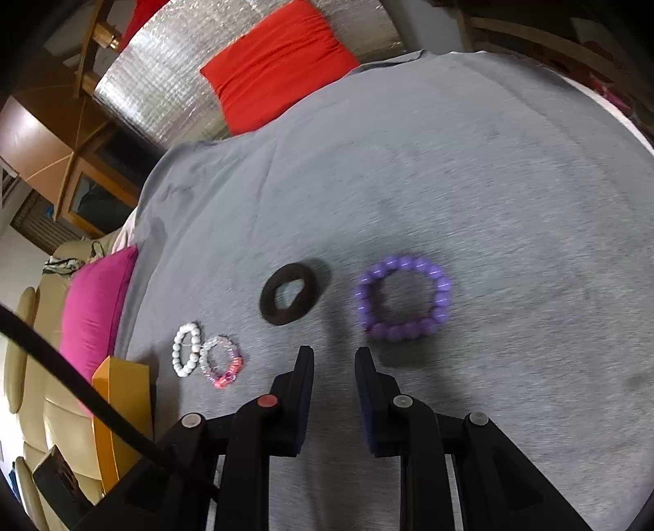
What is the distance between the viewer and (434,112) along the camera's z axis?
0.665 feet

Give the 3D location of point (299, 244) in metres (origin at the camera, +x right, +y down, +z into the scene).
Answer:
(-0.026, -0.036, 0.206)

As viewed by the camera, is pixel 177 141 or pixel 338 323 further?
pixel 177 141

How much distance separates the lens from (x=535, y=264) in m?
0.110

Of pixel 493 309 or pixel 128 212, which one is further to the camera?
pixel 128 212

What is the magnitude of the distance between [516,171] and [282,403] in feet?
0.682

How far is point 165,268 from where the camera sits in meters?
0.375

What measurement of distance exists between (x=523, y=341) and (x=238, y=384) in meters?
0.196

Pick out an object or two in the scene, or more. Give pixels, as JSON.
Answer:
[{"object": "purple bead bracelet", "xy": [403, 297]}]

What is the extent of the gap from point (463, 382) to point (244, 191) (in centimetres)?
33.8

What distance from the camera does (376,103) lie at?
10.40 inches

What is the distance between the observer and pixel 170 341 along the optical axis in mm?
270

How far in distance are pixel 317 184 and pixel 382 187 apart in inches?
2.87

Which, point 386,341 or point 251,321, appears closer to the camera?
point 386,341

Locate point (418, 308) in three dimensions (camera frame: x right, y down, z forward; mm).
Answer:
(50, 12, 138)

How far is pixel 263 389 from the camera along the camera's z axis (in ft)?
0.543

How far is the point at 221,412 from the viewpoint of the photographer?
0.581 ft

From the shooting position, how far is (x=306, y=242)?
0.202 metres
